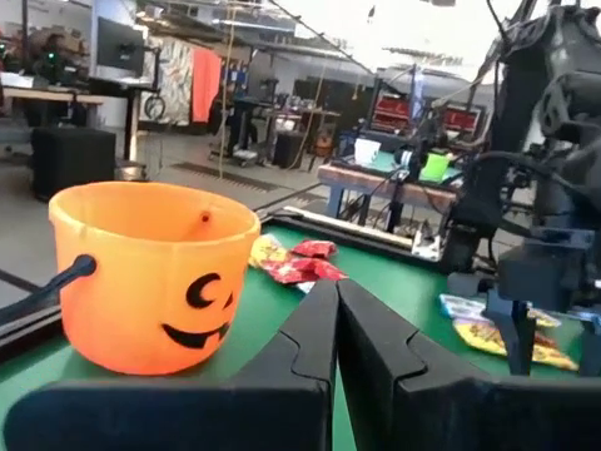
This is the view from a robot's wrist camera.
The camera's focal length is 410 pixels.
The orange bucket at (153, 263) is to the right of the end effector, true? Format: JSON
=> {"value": false}
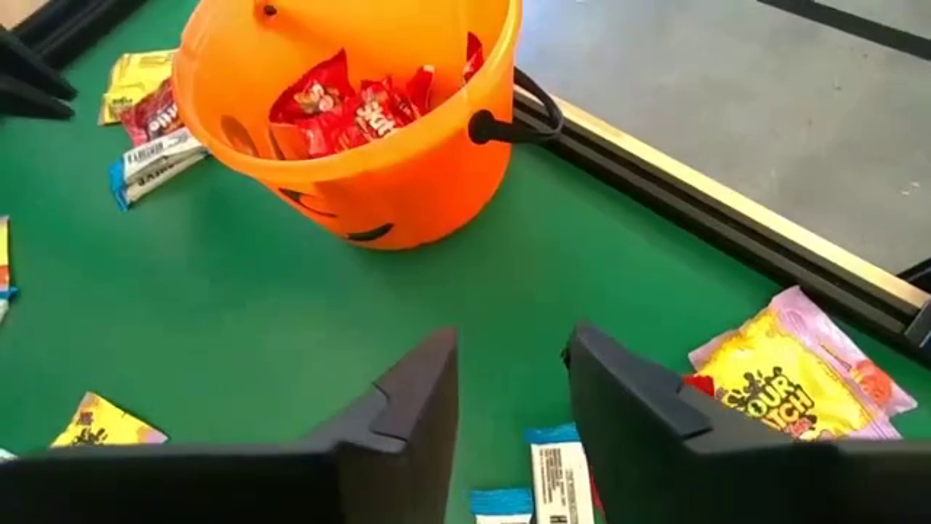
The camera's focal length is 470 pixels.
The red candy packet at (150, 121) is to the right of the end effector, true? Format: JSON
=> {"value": false}
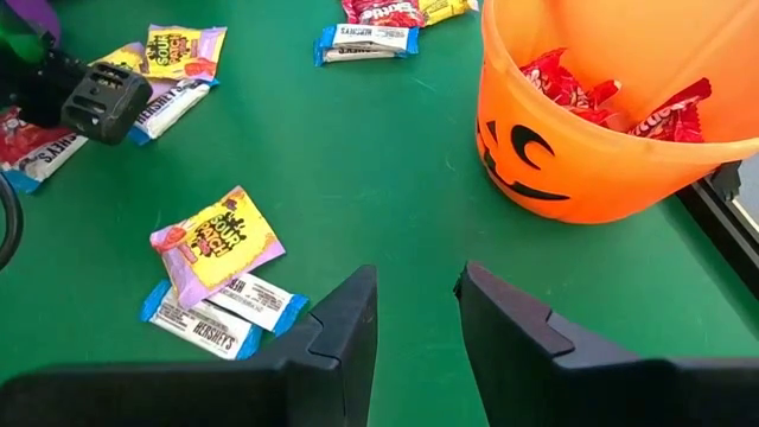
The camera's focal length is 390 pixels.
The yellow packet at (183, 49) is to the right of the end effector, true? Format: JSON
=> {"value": false}
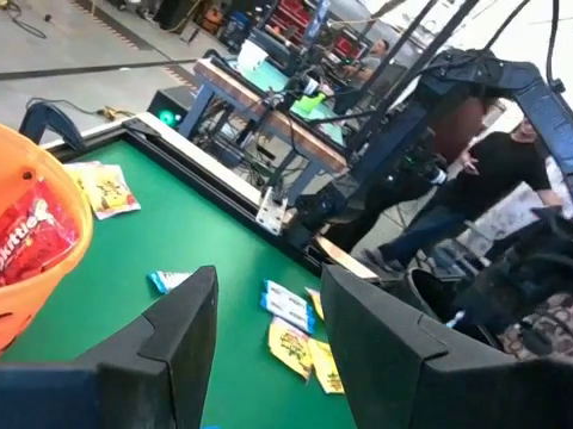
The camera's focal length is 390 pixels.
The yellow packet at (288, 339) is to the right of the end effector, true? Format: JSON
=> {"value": true}
